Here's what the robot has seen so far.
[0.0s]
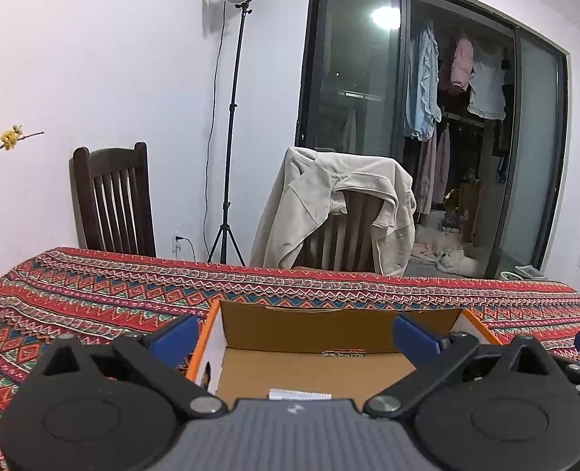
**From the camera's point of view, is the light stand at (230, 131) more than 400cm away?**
no

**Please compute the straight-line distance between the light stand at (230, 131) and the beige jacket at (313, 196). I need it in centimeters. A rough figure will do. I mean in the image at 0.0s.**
81cm

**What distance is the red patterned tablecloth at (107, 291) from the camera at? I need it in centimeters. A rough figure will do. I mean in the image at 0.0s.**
44cm

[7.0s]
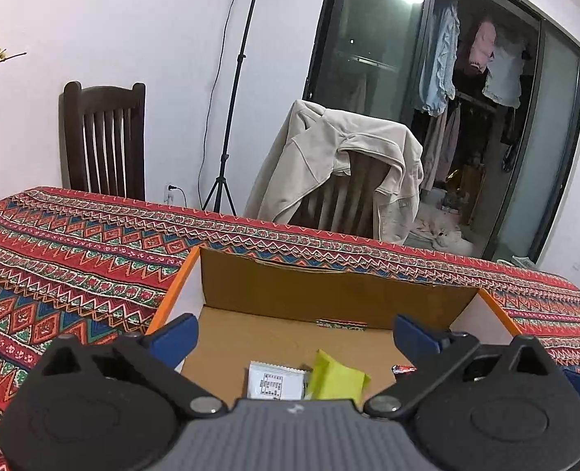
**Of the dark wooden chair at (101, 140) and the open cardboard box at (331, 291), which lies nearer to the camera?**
the open cardboard box

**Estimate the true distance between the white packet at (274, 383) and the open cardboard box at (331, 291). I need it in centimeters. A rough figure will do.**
11cm

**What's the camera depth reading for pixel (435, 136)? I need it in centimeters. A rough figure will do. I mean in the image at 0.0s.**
275cm

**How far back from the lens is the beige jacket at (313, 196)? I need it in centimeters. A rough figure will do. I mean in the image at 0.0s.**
109cm

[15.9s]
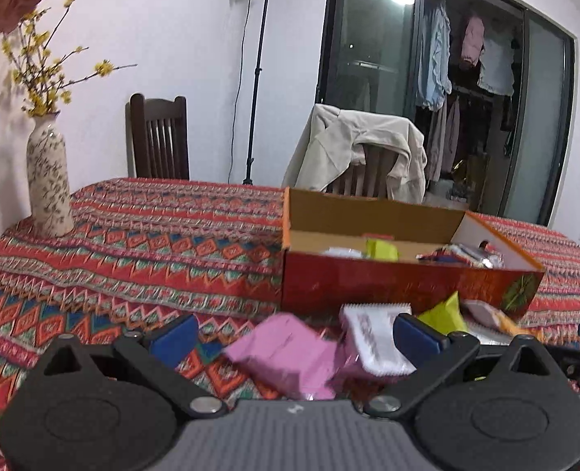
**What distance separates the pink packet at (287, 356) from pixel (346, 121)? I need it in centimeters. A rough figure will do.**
113cm

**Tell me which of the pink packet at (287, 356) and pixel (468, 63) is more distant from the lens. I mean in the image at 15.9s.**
pixel (468, 63)

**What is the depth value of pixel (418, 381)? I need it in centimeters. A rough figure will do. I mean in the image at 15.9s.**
7cm

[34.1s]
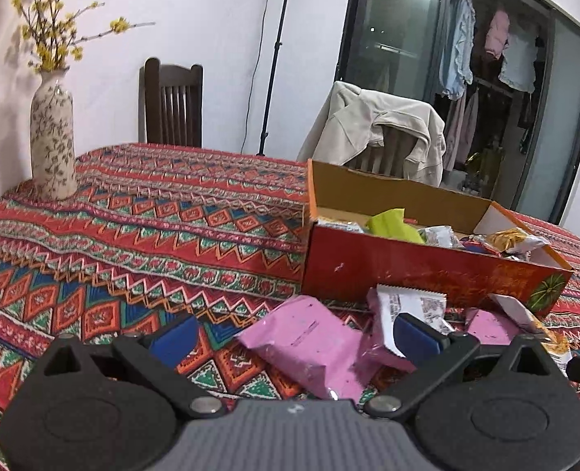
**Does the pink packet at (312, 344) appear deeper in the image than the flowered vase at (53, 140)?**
no

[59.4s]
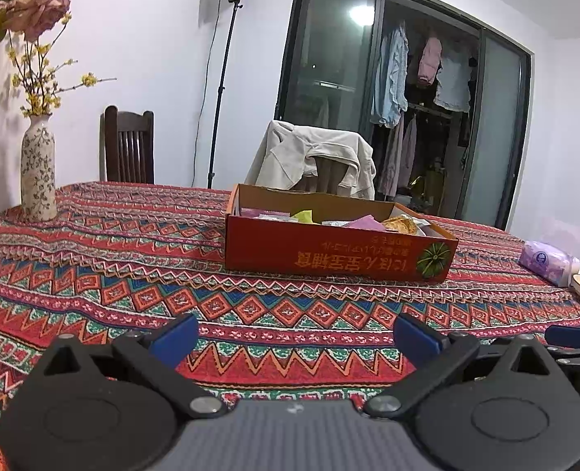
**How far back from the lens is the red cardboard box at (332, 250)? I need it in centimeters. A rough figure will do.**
38cm

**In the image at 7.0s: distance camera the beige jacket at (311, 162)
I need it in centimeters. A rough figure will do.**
101cm

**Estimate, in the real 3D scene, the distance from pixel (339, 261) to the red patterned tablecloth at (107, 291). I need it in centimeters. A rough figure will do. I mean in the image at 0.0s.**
90cm

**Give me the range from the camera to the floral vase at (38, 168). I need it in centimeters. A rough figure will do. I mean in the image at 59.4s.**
38cm

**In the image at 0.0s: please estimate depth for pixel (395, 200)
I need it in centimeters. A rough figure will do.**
108cm

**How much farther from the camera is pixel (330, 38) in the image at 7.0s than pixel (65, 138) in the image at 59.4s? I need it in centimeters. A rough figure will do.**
93cm

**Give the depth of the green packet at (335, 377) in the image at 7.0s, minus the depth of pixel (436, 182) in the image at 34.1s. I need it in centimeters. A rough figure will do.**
-96cm

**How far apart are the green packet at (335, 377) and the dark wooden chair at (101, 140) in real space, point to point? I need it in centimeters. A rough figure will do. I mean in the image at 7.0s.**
84cm

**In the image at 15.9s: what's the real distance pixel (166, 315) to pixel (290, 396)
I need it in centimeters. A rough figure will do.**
14cm

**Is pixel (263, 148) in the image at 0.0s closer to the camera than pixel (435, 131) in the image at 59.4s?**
yes

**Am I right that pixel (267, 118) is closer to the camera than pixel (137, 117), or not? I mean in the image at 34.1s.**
no

